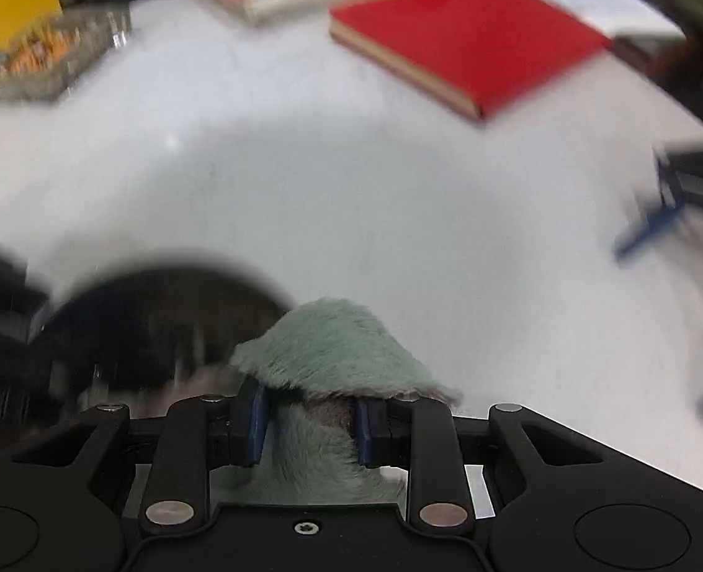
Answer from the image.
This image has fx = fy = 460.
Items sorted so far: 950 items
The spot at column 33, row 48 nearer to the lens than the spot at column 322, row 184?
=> No
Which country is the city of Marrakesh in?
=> Morocco
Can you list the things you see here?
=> A black gripper, fuzzy green cloth or plush, a red book-like object, a dark round object, a small container and a blue-and-black object.
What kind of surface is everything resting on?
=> The things are on a smooth, white, table-like surface.
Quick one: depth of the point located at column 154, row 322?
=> The depth is 15.8cm.
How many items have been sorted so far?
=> 950 items
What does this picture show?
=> A black robotic gripper holds something soft and pale green above a white surface with a few blurry objects around it.
